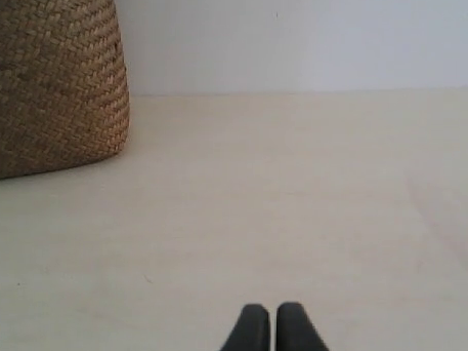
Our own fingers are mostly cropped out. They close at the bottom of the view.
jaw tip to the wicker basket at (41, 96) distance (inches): 17
